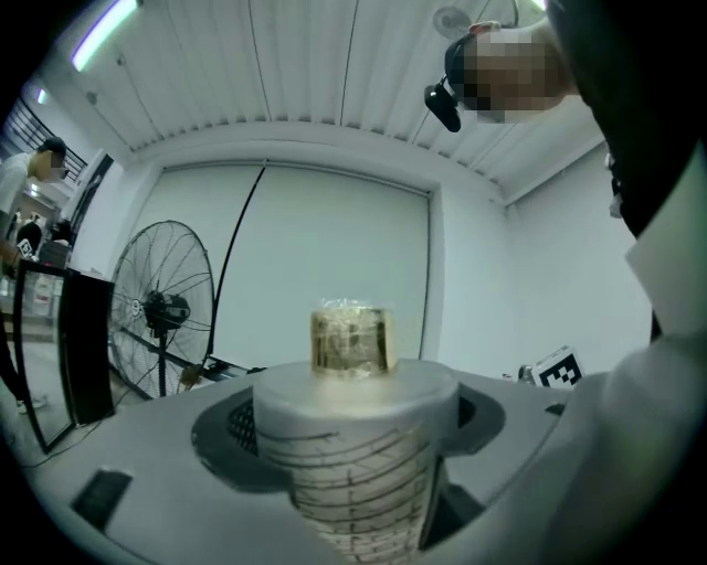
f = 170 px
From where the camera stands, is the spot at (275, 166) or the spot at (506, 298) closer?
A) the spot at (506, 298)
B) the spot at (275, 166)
A)
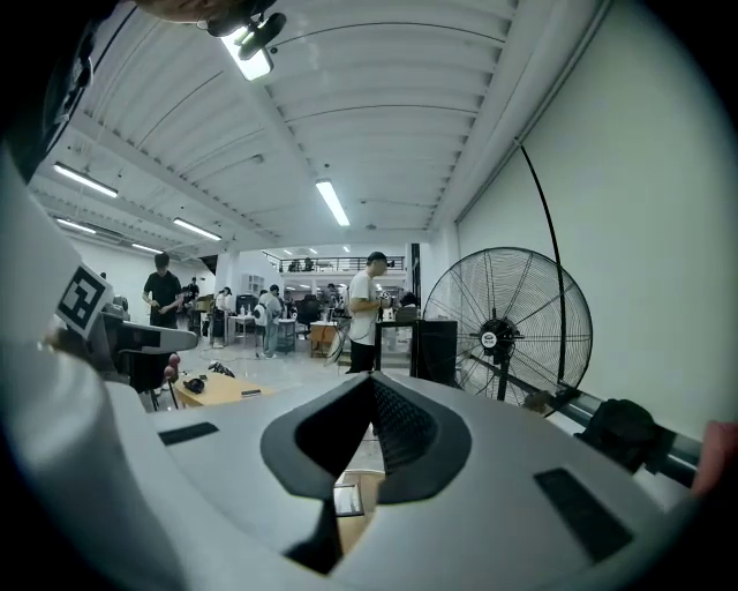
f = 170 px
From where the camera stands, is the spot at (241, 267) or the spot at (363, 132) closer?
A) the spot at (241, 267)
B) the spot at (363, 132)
B)
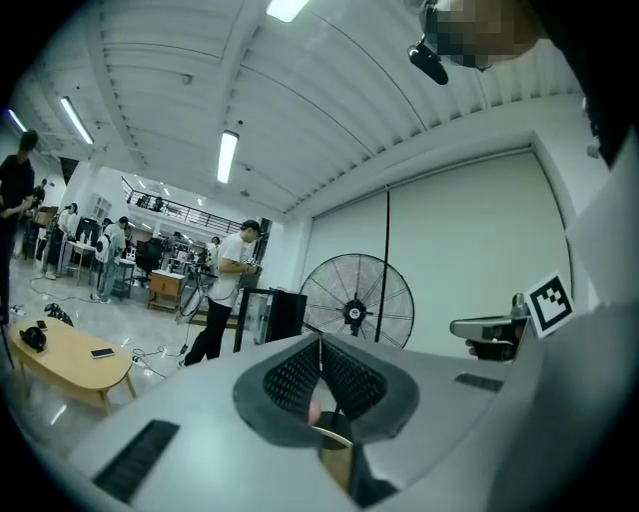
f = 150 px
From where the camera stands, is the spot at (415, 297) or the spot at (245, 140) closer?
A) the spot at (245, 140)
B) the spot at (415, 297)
B)
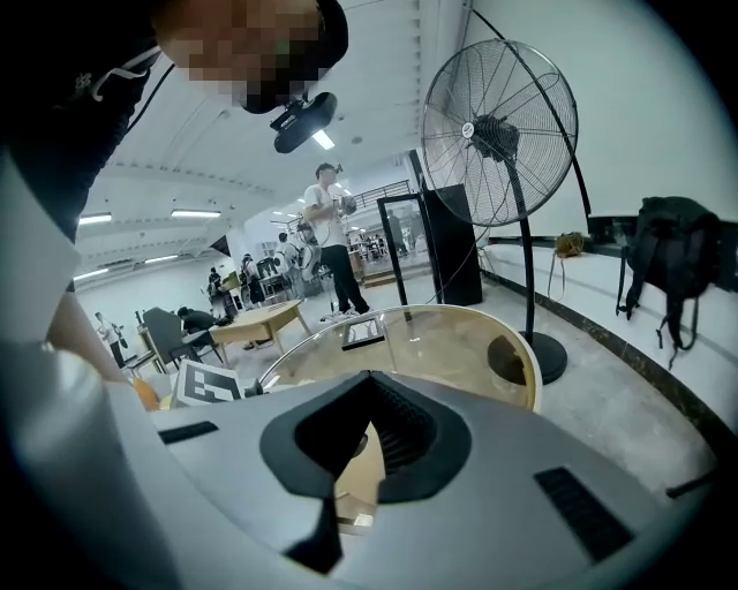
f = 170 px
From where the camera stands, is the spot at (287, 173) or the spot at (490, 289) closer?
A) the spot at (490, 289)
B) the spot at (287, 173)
A)
